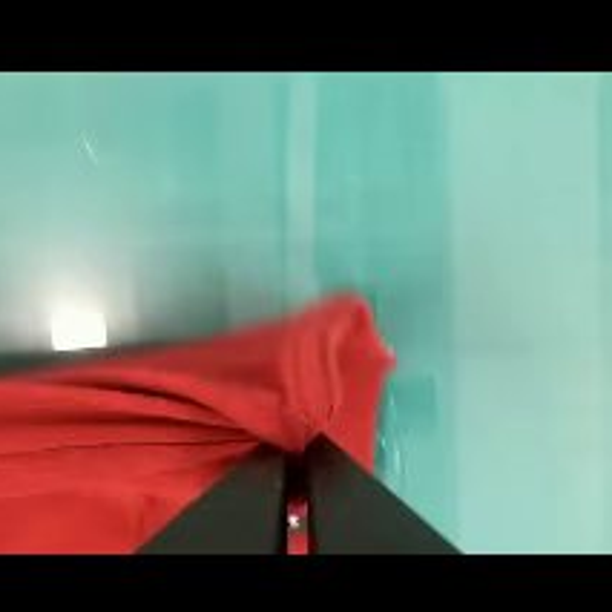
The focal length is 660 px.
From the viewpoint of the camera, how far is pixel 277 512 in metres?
0.12

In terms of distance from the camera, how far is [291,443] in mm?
158

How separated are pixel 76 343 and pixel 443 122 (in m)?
0.20

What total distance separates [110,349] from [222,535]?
0.712ft

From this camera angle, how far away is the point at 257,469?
137mm

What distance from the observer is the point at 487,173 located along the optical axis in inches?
12.70

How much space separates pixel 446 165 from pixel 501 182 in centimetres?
2.7

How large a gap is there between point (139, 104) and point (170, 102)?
15 millimetres

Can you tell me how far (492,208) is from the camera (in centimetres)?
32.2

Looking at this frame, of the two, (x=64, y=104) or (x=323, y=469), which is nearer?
(x=323, y=469)

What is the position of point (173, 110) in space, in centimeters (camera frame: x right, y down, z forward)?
(-6.3, -9.3, 31.8)

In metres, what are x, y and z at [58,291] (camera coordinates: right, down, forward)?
(-0.118, -0.007, 0.310)

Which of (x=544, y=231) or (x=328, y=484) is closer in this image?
(x=328, y=484)

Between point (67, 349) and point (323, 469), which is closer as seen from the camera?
point (323, 469)

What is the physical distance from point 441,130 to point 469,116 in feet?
0.05

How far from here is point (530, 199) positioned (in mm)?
323

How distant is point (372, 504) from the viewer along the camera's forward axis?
0.396ft

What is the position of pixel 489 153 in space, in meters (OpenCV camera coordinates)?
(0.086, -0.072, 0.323)

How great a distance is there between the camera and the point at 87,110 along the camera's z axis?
0.32 m

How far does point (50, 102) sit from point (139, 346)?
125mm

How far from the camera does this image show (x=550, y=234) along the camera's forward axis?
0.32 meters
